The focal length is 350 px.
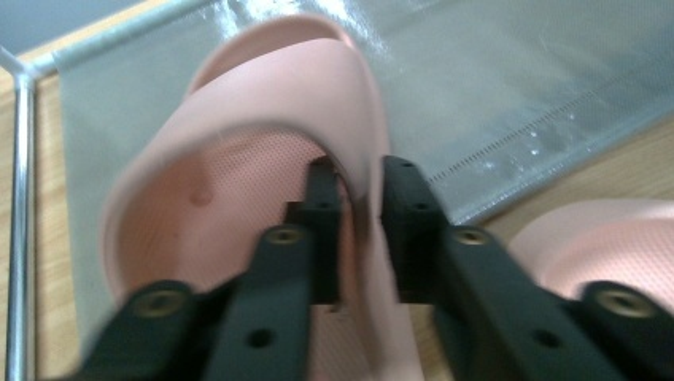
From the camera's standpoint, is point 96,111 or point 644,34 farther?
point 96,111

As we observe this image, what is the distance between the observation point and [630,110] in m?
0.165

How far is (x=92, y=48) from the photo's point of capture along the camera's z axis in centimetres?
26.1

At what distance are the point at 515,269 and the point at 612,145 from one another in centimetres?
14.1

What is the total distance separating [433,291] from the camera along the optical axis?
0.082 meters

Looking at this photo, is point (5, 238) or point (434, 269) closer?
point (434, 269)

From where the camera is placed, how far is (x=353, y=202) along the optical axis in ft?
0.353

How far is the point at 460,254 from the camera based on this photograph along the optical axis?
0.070m

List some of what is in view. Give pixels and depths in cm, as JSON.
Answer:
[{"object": "pink foam slide sandal", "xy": [240, 197], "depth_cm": 16.3}]

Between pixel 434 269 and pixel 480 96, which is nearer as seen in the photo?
pixel 434 269

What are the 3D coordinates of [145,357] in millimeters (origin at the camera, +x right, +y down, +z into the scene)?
(-28, 24, 49)

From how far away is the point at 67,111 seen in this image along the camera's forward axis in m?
0.233

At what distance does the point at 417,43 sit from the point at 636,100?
11.6cm

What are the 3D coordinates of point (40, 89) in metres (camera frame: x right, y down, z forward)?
(-0.217, -0.074, 0.250)

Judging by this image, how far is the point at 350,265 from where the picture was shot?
105mm

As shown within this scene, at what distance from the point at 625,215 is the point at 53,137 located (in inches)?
11.94

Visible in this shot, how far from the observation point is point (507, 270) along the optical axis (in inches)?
2.54

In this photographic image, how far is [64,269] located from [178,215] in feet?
0.285
